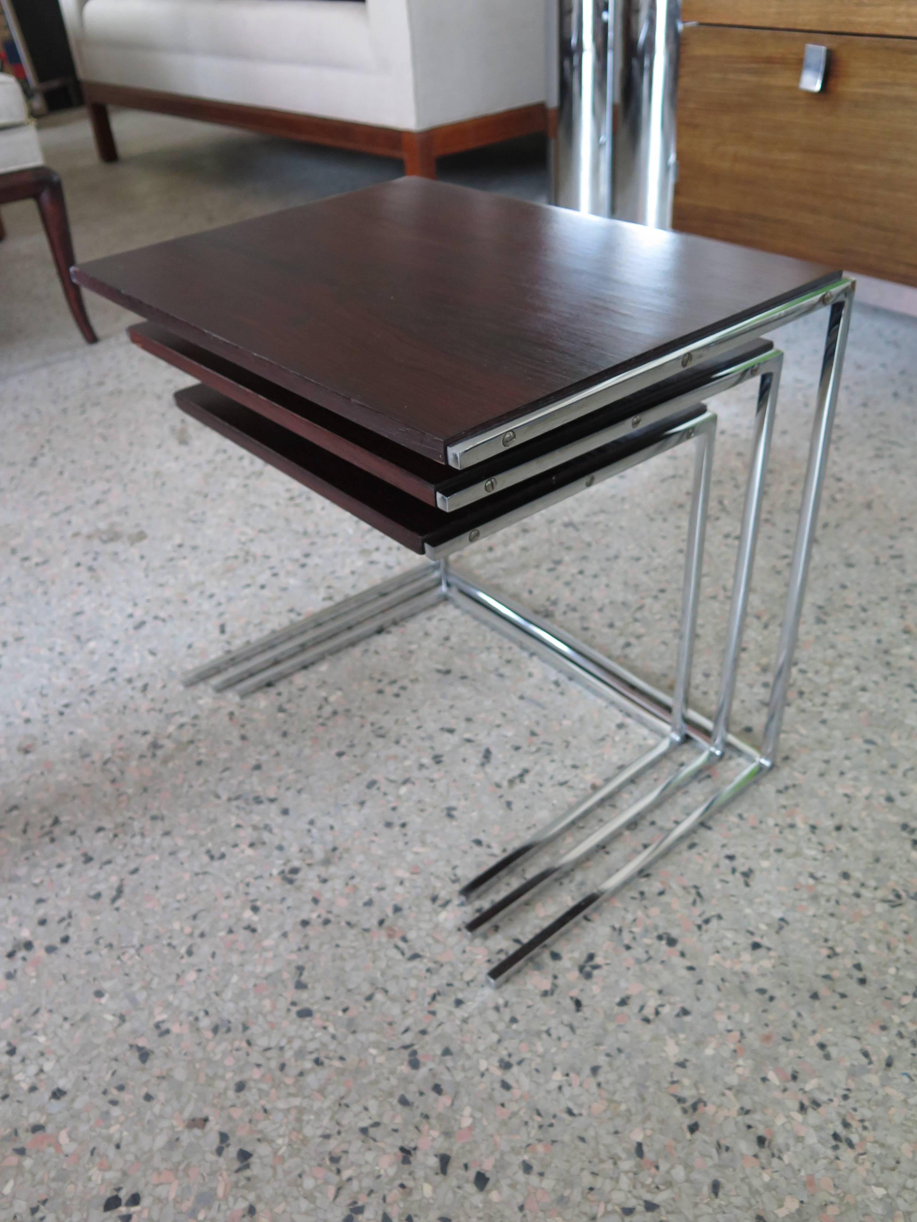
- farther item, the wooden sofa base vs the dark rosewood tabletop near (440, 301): The wooden sofa base.
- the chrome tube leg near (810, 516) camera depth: 113.1 centimetres.
